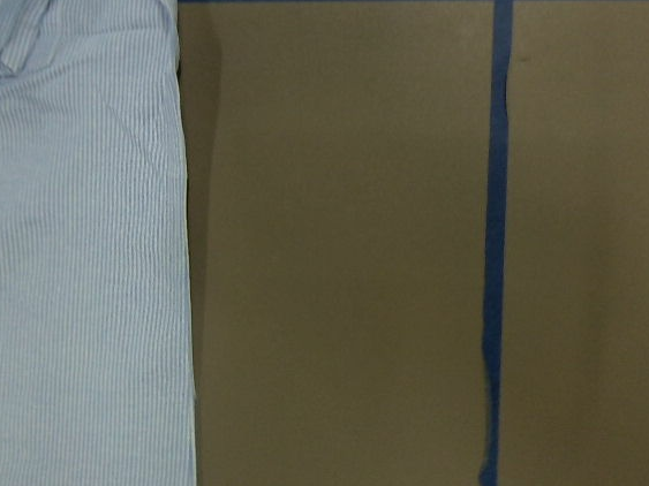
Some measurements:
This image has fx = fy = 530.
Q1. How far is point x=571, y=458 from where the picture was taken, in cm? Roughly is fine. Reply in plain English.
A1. Point x=571, y=458 appears at a camera distance of 26 cm.

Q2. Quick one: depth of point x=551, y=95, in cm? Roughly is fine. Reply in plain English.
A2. From the lens, point x=551, y=95 is about 27 cm away.

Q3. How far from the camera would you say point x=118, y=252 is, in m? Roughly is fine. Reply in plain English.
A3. The z-distance from the camera to point x=118, y=252 is 0.30 m.

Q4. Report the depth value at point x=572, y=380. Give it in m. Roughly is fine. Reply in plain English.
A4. In camera coordinates, point x=572, y=380 has a depth of 0.26 m.

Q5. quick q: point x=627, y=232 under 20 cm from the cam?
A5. nope

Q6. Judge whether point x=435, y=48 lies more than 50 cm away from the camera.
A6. nope

